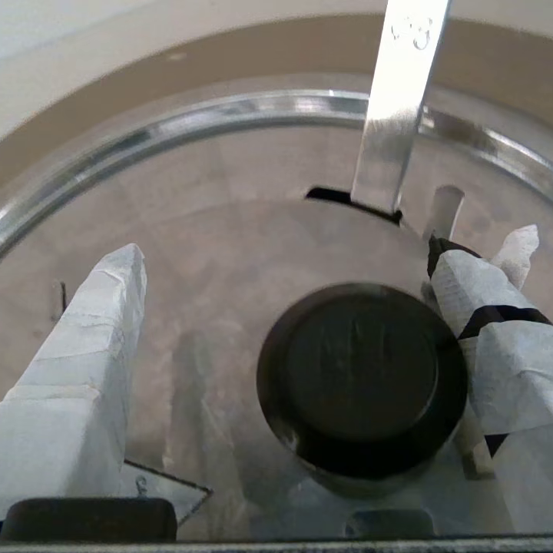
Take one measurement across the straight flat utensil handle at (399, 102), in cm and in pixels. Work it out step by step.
True span ≈ 1.5 cm
Edges: (369, 97), (423, 107)
Span in pixels = √((423 - 369)² + (107 - 97)²) = 55 px
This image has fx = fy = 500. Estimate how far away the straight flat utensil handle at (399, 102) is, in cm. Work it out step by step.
Distance = focal length · true span / span in pixels = 500 · 1.5 / 55 = 13.6 cm
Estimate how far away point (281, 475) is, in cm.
12.4
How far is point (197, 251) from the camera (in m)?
0.162
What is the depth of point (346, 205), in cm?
15.9
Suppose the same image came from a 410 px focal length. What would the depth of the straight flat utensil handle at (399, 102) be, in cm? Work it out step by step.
Distance = focal length · true span / span in pixels = 410 · 1.5 / 55 = 11.2 cm
